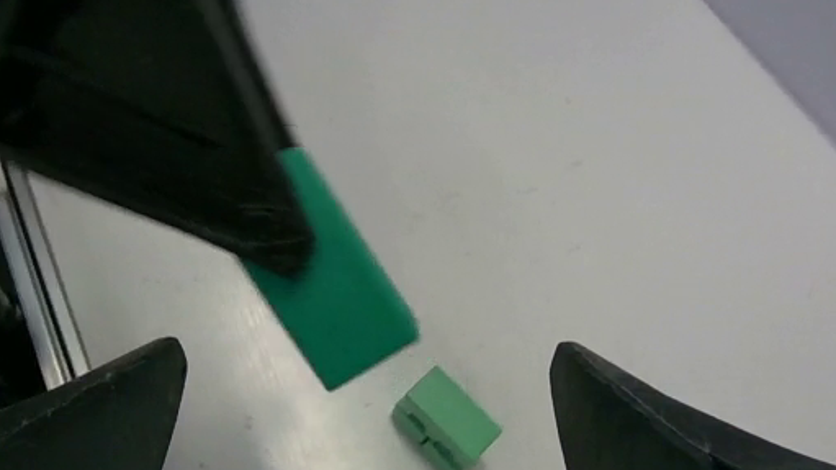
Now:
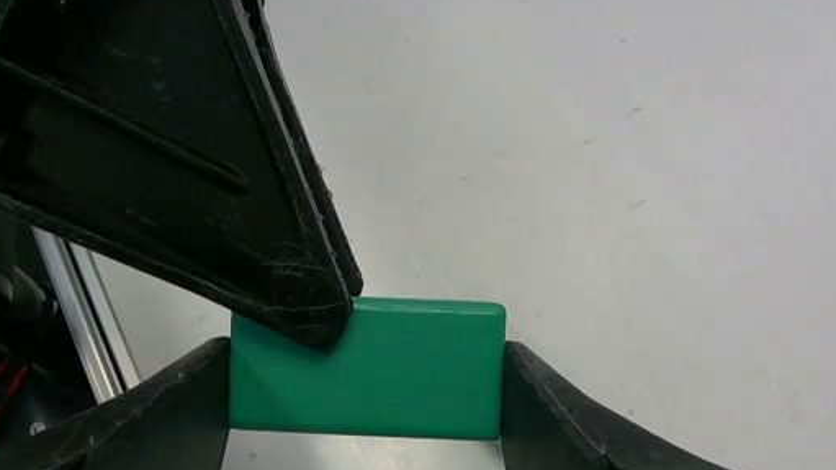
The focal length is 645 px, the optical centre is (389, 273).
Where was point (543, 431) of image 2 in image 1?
on the gripper
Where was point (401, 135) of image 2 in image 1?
[361, 173]
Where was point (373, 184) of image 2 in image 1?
hidden
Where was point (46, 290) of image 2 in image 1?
[11, 297]
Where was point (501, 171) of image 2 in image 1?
[451, 212]
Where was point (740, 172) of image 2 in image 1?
[666, 225]
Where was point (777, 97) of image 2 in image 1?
[701, 161]
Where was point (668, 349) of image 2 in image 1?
hidden
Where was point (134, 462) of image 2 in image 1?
on the gripper
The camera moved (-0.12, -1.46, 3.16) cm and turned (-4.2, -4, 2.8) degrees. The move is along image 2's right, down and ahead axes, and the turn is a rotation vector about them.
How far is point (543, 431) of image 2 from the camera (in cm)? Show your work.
Match in image 1: it moves with the camera, so can't triangulate
Depth by eye ≈ 10.2 cm
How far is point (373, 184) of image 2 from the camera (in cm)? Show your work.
Match in image 1: hidden, so can't triangulate
Depth by eye ≈ 49.0 cm
